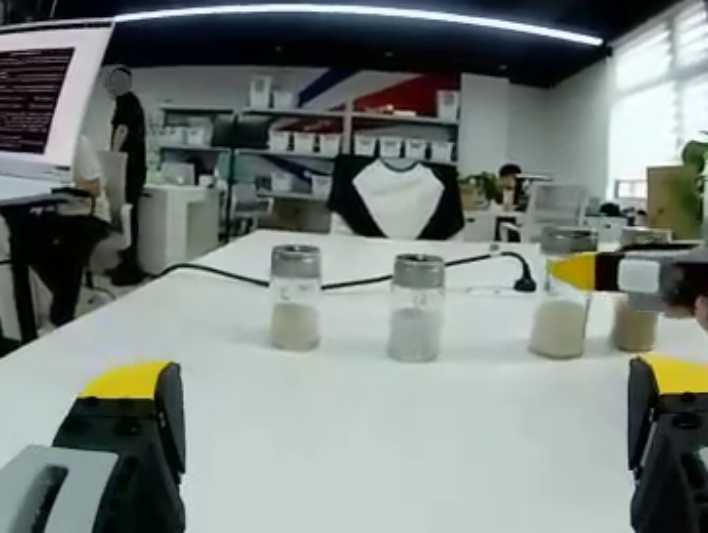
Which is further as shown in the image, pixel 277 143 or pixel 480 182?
pixel 277 143

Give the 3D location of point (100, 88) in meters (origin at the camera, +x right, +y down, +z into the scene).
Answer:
(-3.744, -2.263, 4.654)

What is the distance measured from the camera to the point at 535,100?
4583 mm

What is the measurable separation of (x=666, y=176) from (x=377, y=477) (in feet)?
3.440

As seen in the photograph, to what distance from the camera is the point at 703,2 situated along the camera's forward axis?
1.749 metres

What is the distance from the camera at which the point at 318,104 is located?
4.816 m

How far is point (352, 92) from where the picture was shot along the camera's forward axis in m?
4.815

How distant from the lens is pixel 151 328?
0.360 meters

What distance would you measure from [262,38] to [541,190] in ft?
12.693

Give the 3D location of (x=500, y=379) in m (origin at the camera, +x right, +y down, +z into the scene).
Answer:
(0.114, 0.095, 0.309)

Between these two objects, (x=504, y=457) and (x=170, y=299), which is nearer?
(x=504, y=457)

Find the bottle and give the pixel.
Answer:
(562, 295)

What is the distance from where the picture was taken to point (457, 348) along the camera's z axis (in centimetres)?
37.5

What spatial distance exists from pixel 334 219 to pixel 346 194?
95 millimetres

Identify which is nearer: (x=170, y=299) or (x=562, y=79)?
(x=170, y=299)

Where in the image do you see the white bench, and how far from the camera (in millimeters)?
(355, 483), 191 millimeters

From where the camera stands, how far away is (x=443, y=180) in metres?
1.385

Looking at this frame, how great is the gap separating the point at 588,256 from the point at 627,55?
4257 millimetres

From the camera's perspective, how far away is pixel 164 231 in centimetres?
312.0
